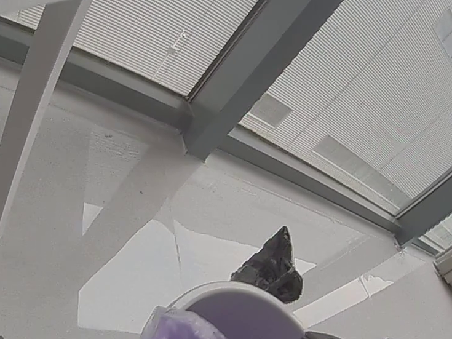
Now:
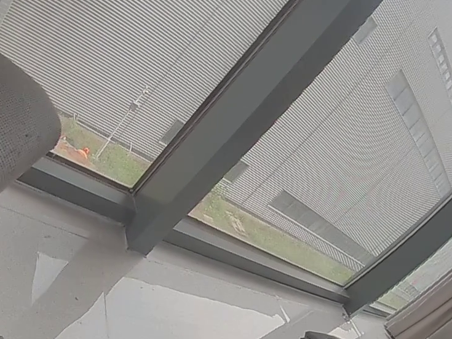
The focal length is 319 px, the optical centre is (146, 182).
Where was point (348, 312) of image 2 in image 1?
[399, 242]
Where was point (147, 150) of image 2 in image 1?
[198, 60]
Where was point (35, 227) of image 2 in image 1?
[95, 132]
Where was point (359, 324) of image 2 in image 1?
[408, 259]
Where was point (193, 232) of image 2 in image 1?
[247, 140]
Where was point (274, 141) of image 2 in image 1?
[325, 49]
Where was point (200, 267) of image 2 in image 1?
[256, 182]
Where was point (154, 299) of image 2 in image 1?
[214, 205]
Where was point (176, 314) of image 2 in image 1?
[237, 220]
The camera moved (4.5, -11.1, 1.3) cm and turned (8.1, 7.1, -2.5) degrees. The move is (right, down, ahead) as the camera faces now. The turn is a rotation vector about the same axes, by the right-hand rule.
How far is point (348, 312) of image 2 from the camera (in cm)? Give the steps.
Match in image 1: (399, 242)
Lens distortion: too large to triangulate
Depth by eye: about 143.0 cm
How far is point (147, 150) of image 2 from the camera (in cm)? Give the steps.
Match in image 1: (198, 60)
Lens distortion: too large to triangulate
Depth by eye: about 79.4 cm
